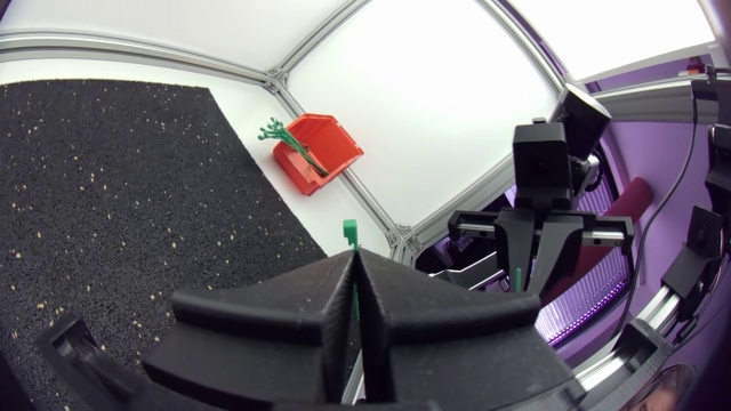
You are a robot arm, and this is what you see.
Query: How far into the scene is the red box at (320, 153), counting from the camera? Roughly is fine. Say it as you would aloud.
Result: seventy-two centimetres
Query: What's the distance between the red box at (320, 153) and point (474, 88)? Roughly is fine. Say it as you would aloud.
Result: fifty-one centimetres
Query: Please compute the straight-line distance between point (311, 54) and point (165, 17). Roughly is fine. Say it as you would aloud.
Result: fifty-four centimetres
